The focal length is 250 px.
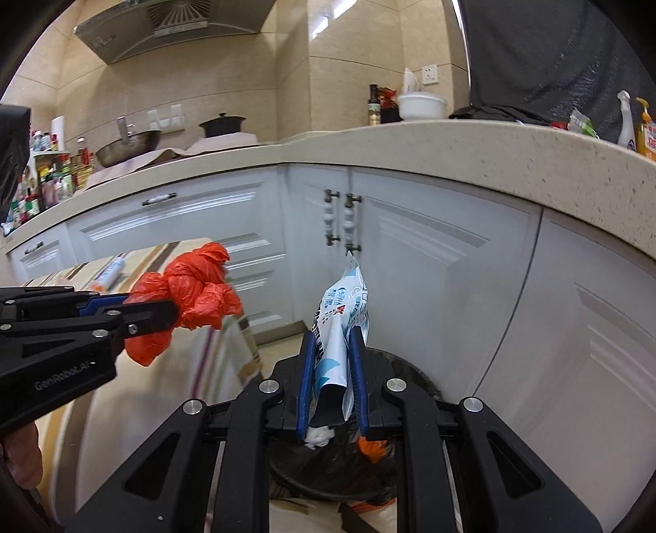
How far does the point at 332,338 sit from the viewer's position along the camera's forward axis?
11.0 centimetres

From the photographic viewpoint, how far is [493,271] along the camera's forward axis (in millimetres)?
225

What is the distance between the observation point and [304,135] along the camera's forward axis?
819 millimetres

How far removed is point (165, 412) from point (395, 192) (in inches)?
14.71

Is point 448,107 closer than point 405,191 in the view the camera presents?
No

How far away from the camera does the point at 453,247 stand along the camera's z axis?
0.269m

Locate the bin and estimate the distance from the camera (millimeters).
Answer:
[328, 472], 289 millimeters

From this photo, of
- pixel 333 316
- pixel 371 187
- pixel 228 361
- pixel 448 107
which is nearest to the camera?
pixel 333 316

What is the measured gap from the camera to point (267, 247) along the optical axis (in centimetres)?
85.2

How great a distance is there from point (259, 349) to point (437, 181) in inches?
38.46

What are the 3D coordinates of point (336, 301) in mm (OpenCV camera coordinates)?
(3, 15, 141)

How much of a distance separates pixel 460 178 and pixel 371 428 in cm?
22.4

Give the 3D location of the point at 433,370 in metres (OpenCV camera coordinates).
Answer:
(0.156, 0.145, 0.342)

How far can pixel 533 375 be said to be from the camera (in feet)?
0.606

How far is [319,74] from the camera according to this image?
0.703 metres

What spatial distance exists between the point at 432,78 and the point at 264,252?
37.65 inches

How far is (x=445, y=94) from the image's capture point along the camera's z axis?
0.691 m

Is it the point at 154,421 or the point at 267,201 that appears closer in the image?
the point at 154,421
